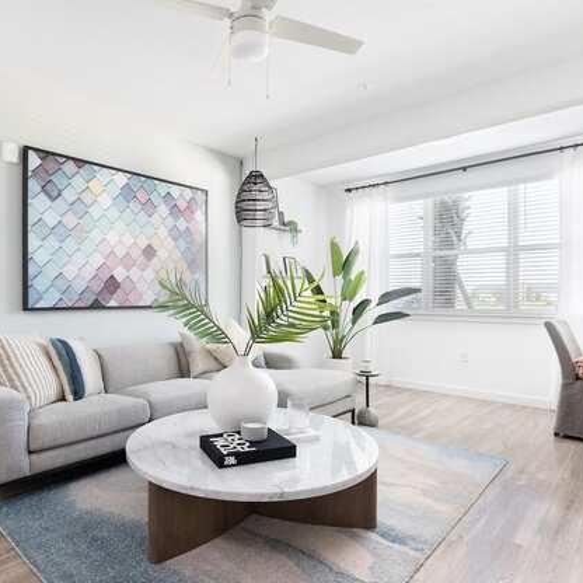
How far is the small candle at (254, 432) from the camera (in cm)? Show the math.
Opposite edges: (239, 432), (268, 432)
Actual size: about 12.4 cm
Apparent size = 268 - 239 = 29 px
Focal length: about 440 px
Depth = focal length * actual size / apparent size = 440 * 12.4 / 29 = 188.1 cm
